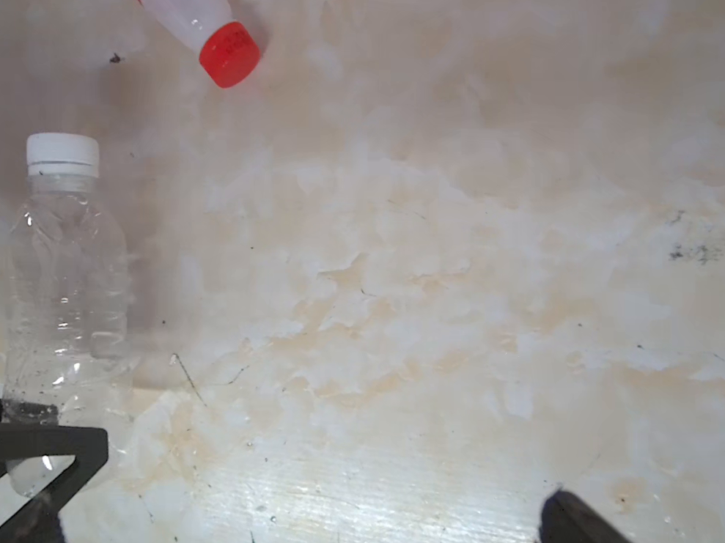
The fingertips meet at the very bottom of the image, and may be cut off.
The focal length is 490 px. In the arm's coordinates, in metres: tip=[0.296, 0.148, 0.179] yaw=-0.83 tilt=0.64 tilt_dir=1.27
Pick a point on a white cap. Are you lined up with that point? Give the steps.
White cap: at (59, 154)
Going straight down, the gripper lands at: (409, 370)
Offset right in the image: about -0.152 m
Offset up in the image: about 0.099 m
Image right, in the arm's axes = (cos(yaw), sin(yaw)) = (cos(-0.83), sin(-0.83)) = (0.675, -0.738)
Image up, in the arm's axes = (-sin(yaw), cos(yaw)) = (0.738, 0.675)
Move = offset right * image right + offset up * image up = -0.152 * (0.675, -0.738) + 0.099 * (0.738, 0.675) = (-0.030, 0.179) m
Target = tip + move = (0.296, 0.148) + (-0.030, 0.179) = (0.266, 0.327) m
Length of the move = sqrt((-0.030)^2 + 0.179^2) = 0.181 m
Lined up (within 0.02 m)? 0.181 >= 0.02, so no
